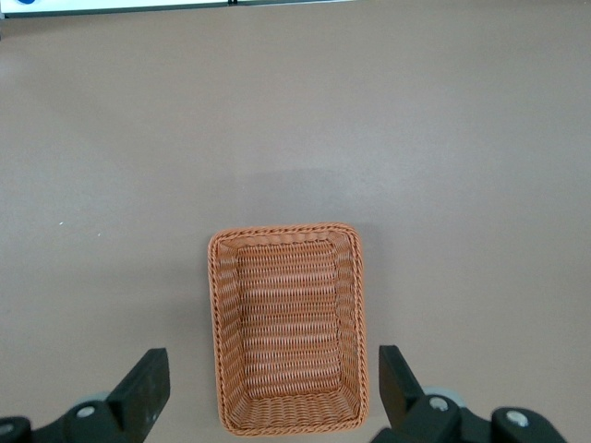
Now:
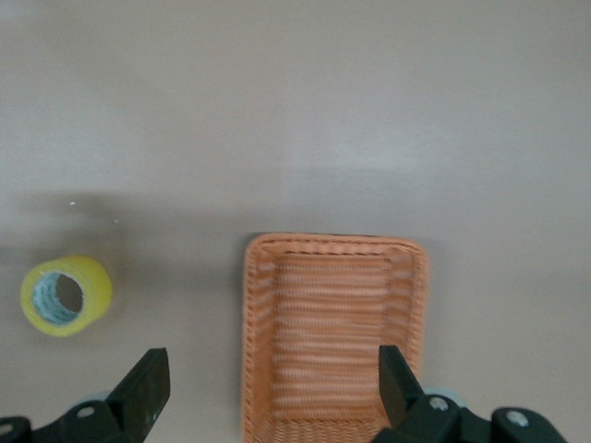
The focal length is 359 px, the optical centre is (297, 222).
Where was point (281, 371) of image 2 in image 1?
[251, 353]
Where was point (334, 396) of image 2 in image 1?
[301, 371]
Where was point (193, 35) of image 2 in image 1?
[151, 75]
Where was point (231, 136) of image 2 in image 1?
[189, 153]
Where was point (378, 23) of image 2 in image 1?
[301, 50]
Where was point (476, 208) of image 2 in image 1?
[403, 193]
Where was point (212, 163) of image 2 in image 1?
[176, 178]
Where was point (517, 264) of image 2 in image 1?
[445, 238]
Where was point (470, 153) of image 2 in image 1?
[391, 147]
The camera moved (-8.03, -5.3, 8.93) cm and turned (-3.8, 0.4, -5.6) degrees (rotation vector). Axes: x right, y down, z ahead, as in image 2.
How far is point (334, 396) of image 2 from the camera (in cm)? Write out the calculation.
In image 1: (301, 371)
Lens distortion: small
With the camera's turn undone = (301, 371) rotated by (3.8, -0.4, 5.6) degrees = (285, 343)
Shift in y = 343 − 396 = -53 px
Pixels from centre = 343 − 222 = 121 px
Depth = (focal length × move down − pixels from centre × move ahead) ÷ shift = (359 × (-5.3) − 121 × 8.93) ÷ (-53) = (-1902.7 − 1080.53) ÷ (-53) = -2983.23 ÷ (-53) = 56.3 cm
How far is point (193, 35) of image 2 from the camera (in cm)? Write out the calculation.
In image 1: (151, 75)
Lens distortion: small
With the camera's turn undone = (151, 75) rotated by (3.8, -0.4, 5.6) degrees = (160, 32)
Shift in x = 160 − 193 = -33 px
Pixels from centre = 160 − 297 = -137 px
Depth = (focal length × move right − pixels from centre × move ahead) ÷ shift = (359 × (-8.03) − (-137) × 8.93) ÷ (-33) = (-2882.77 − (-1223.41)) ÷ (-33) = -1659.36 ÷ (-33) = 50.3 cm
